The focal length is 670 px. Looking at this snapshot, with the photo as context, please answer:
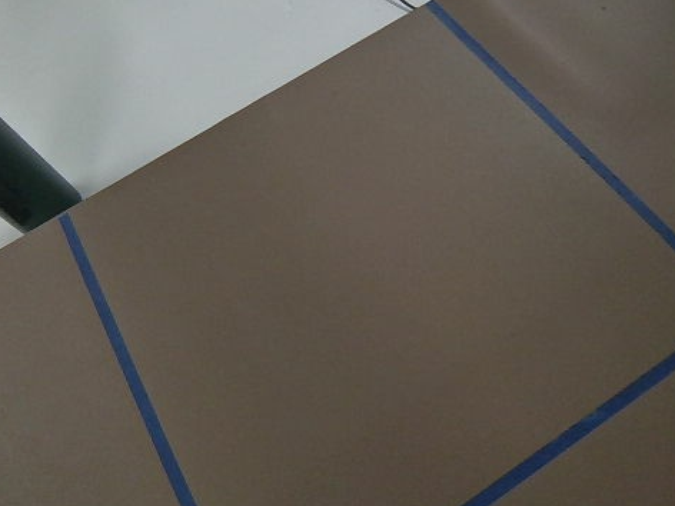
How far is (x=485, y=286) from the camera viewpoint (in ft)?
1.66

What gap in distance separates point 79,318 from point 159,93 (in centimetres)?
33.8

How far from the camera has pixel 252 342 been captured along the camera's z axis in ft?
1.72

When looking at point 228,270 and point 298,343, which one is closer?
point 298,343

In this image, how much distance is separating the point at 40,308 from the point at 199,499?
0.22 metres

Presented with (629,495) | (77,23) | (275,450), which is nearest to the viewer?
(629,495)

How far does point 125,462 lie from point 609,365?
35.7 cm

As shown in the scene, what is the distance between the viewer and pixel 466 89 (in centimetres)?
58.9

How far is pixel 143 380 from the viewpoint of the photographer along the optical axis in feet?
1.73

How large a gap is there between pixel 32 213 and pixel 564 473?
54.0cm

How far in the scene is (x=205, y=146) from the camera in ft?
2.02

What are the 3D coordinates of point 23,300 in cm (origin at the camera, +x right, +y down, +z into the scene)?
(-26.5, 4.0, 58.1)

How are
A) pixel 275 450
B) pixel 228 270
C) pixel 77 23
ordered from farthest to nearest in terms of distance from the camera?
1. pixel 77 23
2. pixel 228 270
3. pixel 275 450

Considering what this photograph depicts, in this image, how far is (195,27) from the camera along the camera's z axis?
83.7cm

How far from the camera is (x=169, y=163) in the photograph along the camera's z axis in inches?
24.28

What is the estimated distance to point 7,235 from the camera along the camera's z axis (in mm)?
742

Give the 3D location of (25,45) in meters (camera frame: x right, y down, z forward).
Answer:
(-0.407, -0.272, 0.880)

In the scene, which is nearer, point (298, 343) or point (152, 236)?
point (298, 343)

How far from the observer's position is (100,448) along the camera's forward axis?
0.51 metres

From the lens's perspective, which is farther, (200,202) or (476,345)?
(200,202)

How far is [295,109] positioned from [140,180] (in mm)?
155

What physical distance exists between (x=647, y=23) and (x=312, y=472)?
0.48 metres

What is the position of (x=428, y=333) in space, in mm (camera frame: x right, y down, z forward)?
(68, 61, 498)
